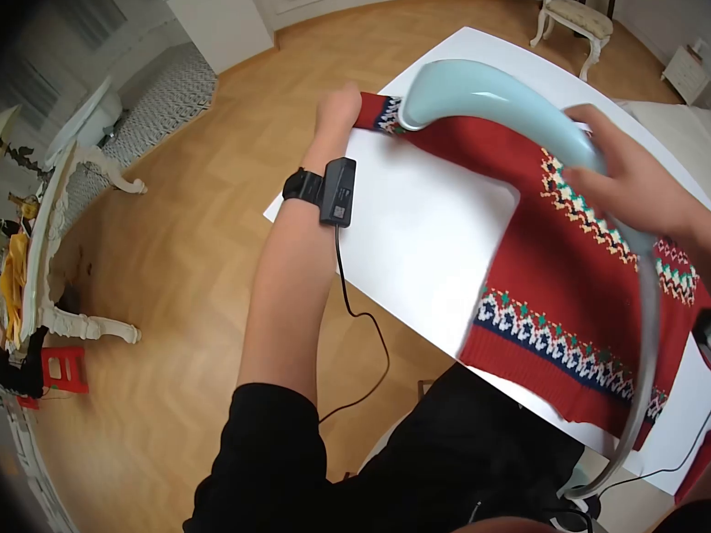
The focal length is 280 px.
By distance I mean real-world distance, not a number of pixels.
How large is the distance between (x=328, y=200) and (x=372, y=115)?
0.604ft

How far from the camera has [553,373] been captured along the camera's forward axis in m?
0.242

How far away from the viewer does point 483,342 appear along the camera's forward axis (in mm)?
266

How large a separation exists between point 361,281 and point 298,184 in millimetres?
133

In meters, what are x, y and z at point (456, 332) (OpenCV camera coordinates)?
(0.109, 0.073, 0.287)

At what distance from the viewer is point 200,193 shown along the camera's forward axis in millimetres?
1474

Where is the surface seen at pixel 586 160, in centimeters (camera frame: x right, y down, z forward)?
(17.8, -8.5, 15.3)

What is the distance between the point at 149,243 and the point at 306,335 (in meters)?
1.960

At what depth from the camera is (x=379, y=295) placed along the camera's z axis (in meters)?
0.317

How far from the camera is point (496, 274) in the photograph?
28.6 cm

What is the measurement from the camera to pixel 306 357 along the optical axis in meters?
0.275

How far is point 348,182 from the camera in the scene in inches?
11.10

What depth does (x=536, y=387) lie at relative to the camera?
0.799 ft

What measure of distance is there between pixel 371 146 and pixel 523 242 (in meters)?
0.240

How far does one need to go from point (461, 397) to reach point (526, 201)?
0.979 ft

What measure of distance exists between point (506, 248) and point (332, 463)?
1073mm

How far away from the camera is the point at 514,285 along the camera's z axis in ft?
0.916

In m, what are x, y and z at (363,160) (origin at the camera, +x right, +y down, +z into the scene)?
(0.010, -0.146, 0.368)
